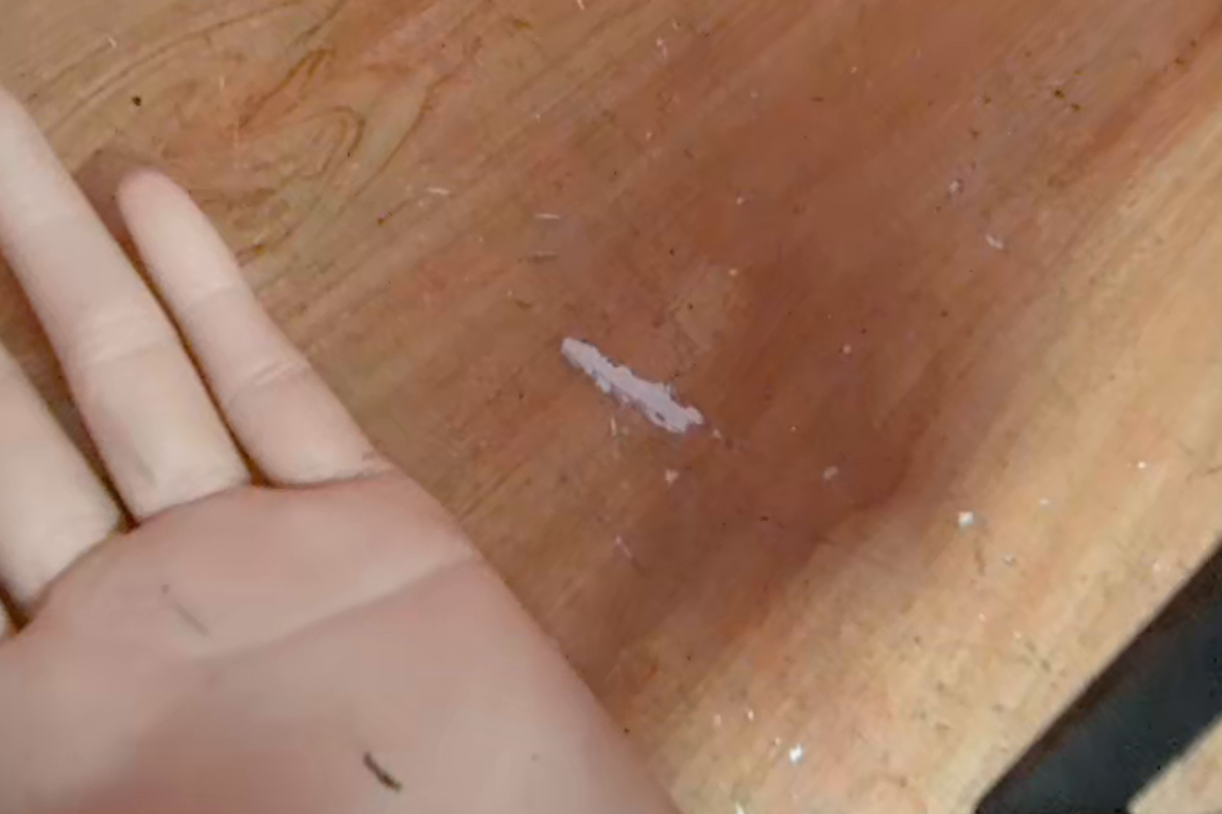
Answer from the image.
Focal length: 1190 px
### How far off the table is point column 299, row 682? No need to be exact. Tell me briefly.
Its height is 19 mm.

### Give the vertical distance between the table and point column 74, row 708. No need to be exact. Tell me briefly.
It's 20 mm up.

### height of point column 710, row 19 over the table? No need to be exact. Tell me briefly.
Its height is 0 mm.

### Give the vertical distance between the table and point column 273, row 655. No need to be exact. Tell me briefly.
Its height is 17 mm.

